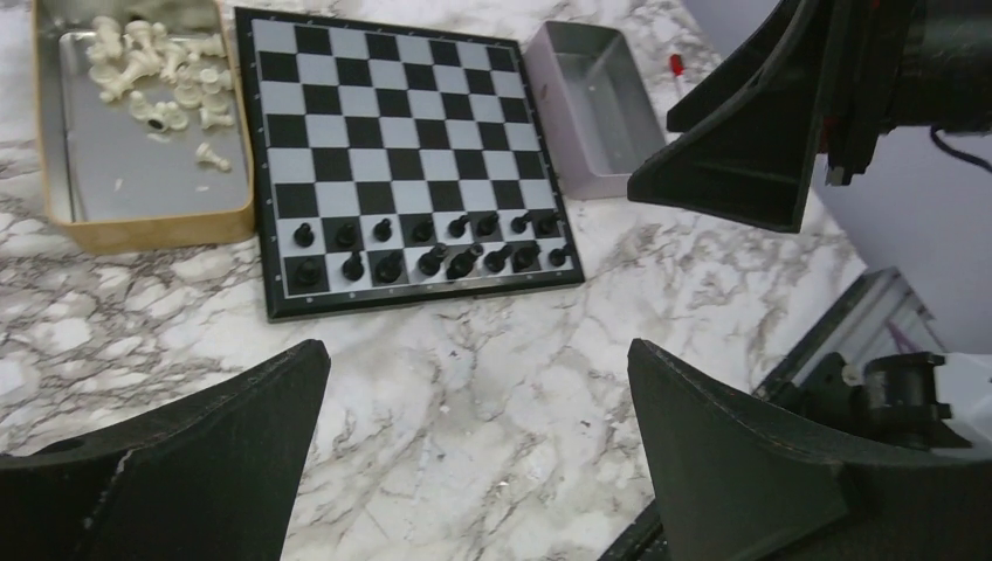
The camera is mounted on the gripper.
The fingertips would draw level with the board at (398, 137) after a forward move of 12 in.
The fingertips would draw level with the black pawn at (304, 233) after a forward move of 8 in.
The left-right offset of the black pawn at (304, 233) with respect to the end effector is 6 in left.
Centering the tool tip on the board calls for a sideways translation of 3 in left.
